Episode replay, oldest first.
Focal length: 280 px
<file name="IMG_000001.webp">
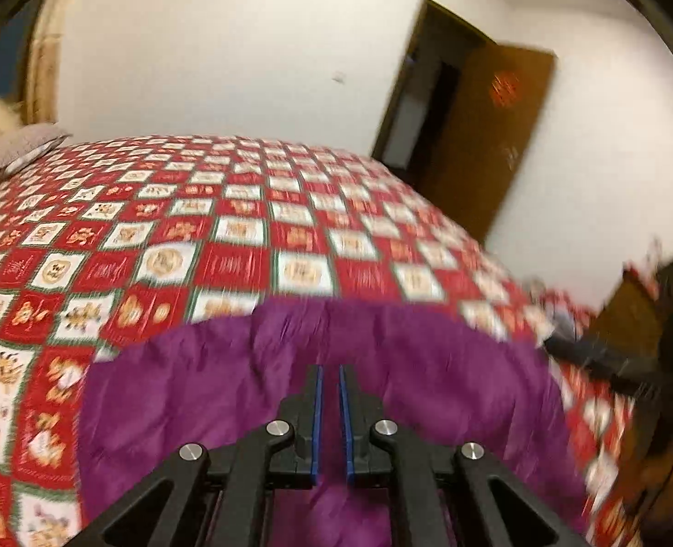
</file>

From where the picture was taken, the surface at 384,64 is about 1.78 metres away.
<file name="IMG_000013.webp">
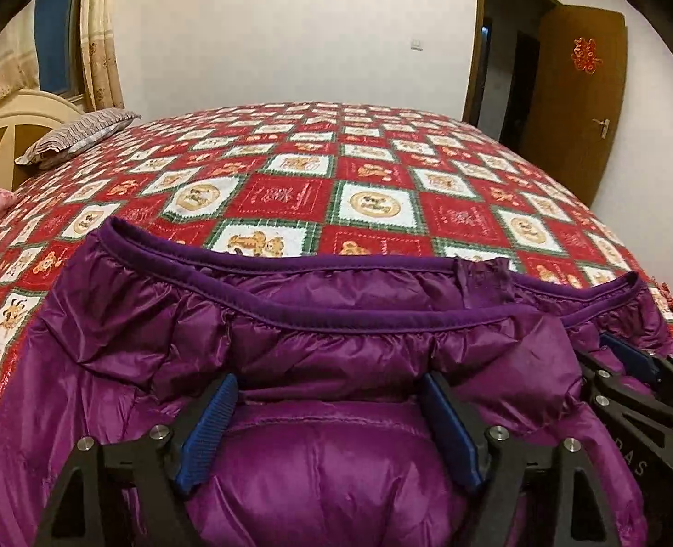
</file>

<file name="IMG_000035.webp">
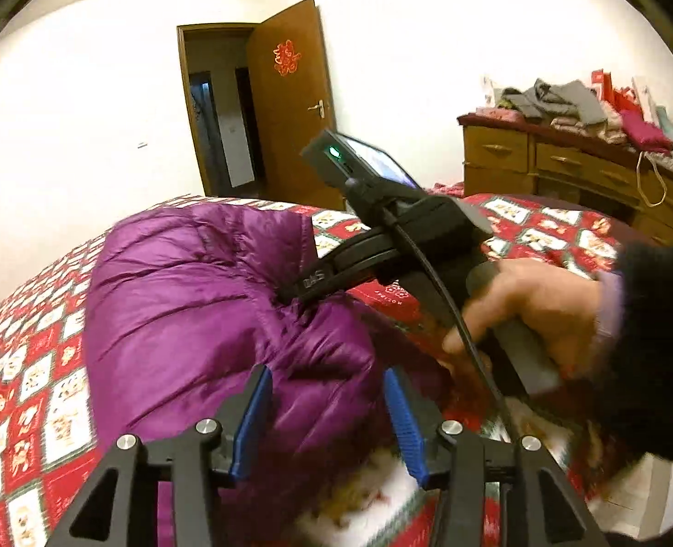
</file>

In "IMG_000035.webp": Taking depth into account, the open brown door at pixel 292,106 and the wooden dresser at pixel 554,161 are 2.14 metres apart.
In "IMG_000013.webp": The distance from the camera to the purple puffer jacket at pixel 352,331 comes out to 0.11 metres.
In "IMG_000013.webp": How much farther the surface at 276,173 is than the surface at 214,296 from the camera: 0.22 metres.
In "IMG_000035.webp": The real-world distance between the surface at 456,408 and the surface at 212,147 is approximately 4.14 metres.
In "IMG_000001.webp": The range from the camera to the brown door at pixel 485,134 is 1.98 metres.
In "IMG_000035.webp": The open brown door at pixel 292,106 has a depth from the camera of 2.22 metres.
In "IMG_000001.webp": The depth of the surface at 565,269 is 1.50 metres.
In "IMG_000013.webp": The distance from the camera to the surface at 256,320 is 0.11 metres.
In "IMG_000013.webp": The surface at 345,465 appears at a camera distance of 0.07 metres.
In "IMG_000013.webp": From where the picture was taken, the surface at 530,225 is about 0.30 metres away.
